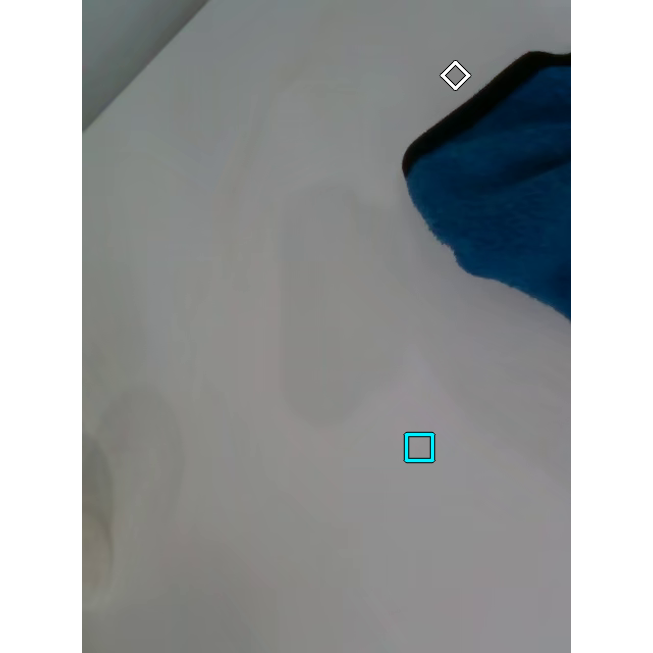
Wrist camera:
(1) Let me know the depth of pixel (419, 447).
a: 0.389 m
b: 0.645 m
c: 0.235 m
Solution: c
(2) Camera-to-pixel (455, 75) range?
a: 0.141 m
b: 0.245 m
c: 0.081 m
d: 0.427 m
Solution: b
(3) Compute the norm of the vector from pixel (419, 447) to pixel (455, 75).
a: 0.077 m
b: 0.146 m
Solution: b
